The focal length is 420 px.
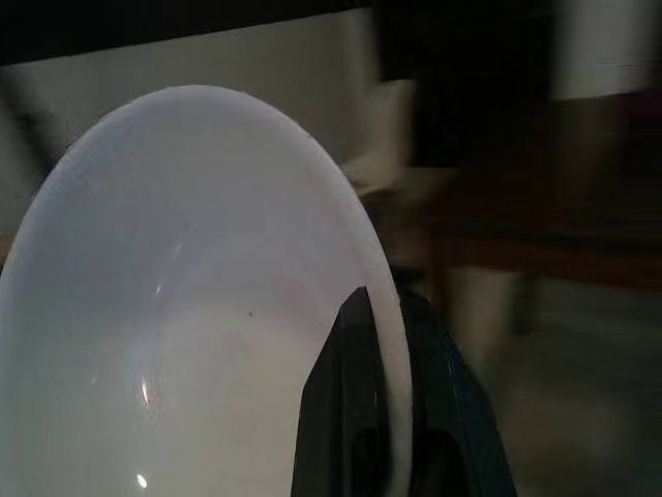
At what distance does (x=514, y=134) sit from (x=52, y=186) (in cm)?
92.3

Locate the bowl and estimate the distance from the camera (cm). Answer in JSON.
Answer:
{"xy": [187, 312], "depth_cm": 14.1}

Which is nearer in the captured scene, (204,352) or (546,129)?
(204,352)

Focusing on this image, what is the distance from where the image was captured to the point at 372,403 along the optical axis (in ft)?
0.216

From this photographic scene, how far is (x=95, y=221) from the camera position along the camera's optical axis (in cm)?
13.4

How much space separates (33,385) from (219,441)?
0.064 metres

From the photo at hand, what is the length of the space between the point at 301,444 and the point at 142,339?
0.102 meters

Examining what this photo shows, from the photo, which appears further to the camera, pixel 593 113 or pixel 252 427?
pixel 593 113

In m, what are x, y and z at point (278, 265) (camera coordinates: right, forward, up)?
(-0.015, 0.123, -0.006)

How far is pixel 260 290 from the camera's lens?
127 millimetres

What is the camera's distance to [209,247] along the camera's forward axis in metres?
0.136

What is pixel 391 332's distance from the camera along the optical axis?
7.3 cm

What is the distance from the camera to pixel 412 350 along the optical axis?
0.074m

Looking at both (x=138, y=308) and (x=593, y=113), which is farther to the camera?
(x=593, y=113)

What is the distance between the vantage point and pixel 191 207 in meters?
0.132

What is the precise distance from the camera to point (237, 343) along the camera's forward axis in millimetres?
130

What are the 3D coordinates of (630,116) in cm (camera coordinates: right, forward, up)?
(62.9, 87.8, 26.7)

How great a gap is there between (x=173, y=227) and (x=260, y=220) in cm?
3.5
